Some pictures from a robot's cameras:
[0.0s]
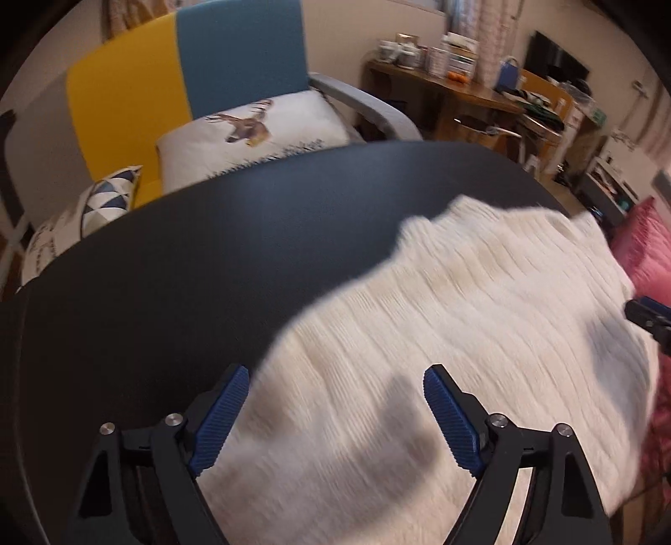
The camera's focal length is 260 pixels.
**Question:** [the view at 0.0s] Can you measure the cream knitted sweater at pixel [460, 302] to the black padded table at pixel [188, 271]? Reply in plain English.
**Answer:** About 226 mm.

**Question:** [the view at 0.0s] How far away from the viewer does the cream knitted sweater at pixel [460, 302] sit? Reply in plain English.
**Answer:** Looks like 182 mm.

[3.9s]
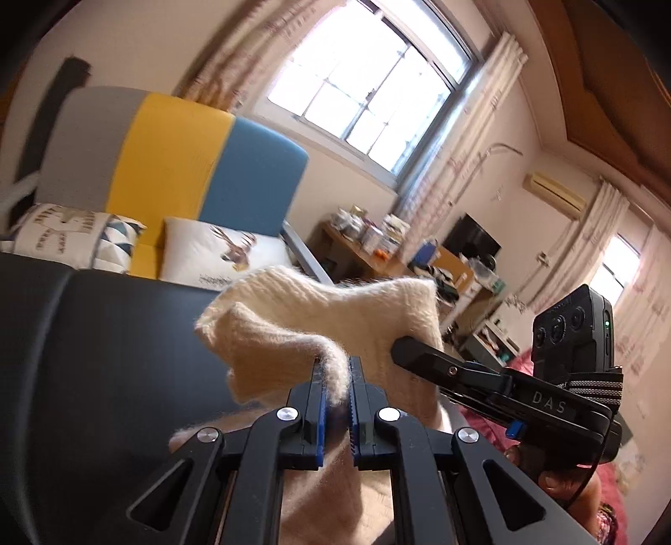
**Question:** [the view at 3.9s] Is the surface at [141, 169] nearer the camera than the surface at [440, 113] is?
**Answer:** yes

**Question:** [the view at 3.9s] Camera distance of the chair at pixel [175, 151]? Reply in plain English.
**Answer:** About 632 mm from the camera.

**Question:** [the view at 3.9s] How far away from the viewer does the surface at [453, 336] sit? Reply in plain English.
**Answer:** Maybe 2451 mm.

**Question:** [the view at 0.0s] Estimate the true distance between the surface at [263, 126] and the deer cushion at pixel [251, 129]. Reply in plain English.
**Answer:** Looks like 28 mm.

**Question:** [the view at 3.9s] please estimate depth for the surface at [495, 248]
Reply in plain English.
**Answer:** Depth: 2269 mm.

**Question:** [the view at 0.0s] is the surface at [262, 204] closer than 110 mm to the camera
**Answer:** no

